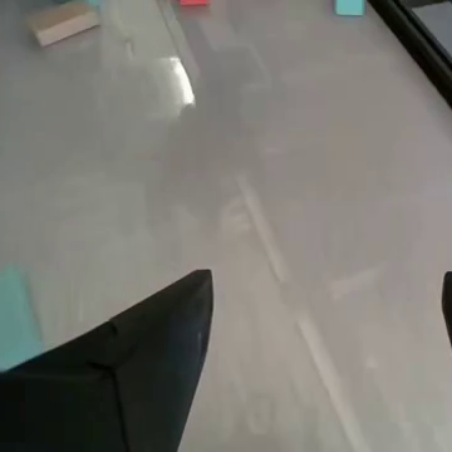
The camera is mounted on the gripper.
The teal block at pixel (0, 305) on the left side of the tool? yes
Along the approach direction, how far must the gripper still advance to reach the teal block at pixel (0, 305), in mm? 125
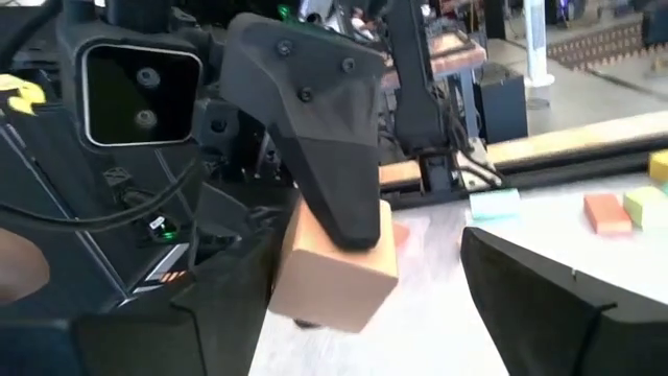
The red block at pixel (609, 217) on the left side of the tool? no
Along the approach direction, how far must the gripper still advance to reach the red block at pixel (609, 217), in mm? 247
